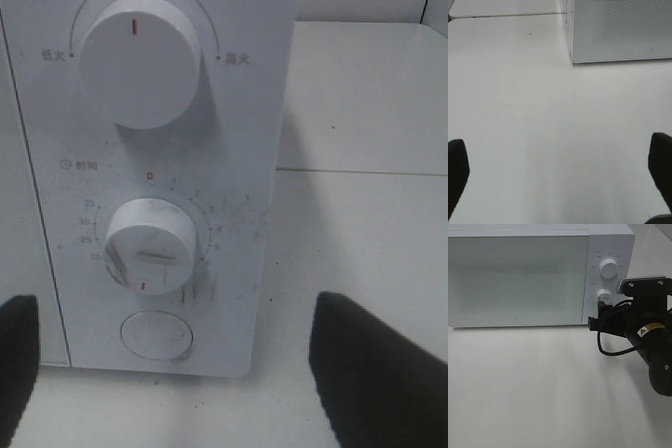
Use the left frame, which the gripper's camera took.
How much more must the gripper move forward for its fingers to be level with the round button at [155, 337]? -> 89mm.
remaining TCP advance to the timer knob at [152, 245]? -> 57mm.
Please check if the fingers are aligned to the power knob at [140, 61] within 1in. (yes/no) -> No.
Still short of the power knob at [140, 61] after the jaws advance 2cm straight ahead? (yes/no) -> Yes.
